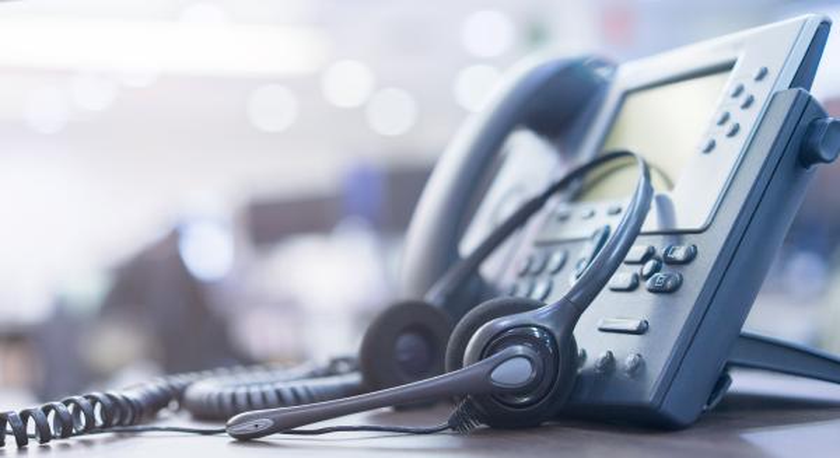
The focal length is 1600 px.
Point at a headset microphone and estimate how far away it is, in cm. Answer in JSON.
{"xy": [451, 384], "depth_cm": 62.4}
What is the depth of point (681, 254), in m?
0.650
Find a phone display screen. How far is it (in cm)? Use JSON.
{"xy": [657, 133], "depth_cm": 76.2}
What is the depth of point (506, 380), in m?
0.624
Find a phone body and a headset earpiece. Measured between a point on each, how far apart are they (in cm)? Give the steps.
Phone body: at (692, 217), depth ≈ 66.4 cm
Headset earpiece: at (517, 336), depth ≈ 62.9 cm
Gap across the image ≈ 8.9 cm
Depth gap = 66.4 − 62.9 = 3.5 cm
Distance = √(gap across the image² + depth gap²) = √(8.9² + 3.5²) = 9.6 cm
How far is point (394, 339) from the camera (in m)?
0.759
